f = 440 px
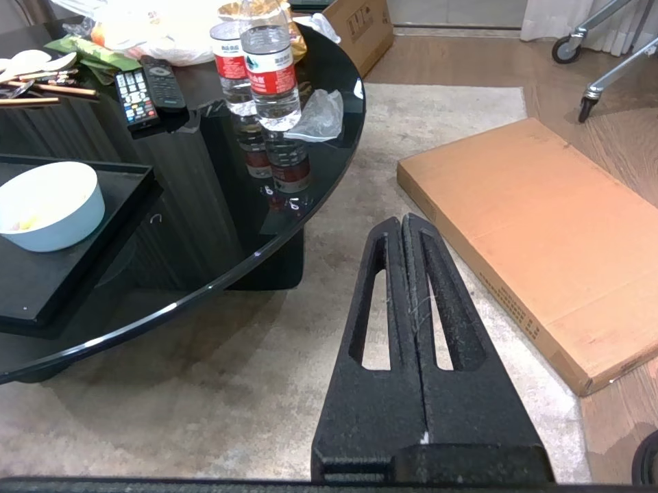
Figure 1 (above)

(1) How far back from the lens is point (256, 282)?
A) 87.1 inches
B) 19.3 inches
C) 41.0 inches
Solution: C)
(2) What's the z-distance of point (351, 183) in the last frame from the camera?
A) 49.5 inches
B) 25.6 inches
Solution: A)
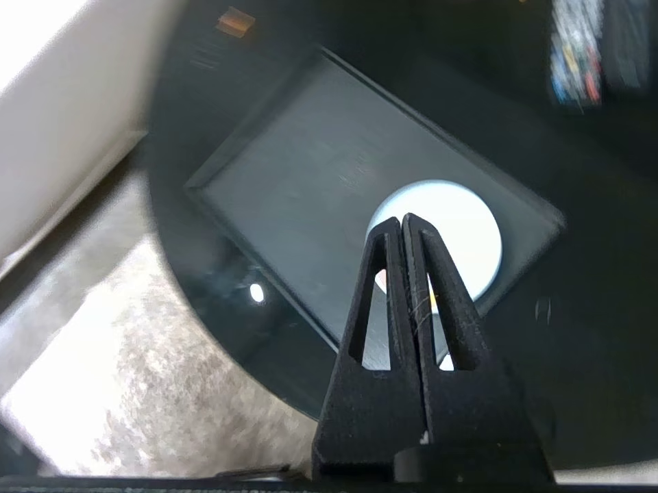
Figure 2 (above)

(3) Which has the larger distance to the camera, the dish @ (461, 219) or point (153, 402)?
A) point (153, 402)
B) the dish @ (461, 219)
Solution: A)
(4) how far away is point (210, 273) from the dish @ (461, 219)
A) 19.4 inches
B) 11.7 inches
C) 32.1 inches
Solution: B)
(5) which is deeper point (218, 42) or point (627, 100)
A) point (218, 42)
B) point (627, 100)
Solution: A)
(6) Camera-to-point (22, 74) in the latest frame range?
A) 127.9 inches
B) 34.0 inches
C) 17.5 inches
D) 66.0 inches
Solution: B)
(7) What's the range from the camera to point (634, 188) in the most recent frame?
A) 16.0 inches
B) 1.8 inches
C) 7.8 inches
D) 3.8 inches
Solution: A)
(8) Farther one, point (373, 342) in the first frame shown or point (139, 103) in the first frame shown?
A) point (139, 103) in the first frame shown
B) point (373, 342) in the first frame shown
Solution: B)
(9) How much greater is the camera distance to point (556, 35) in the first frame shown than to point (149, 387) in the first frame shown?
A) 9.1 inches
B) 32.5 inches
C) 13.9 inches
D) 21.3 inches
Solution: B)
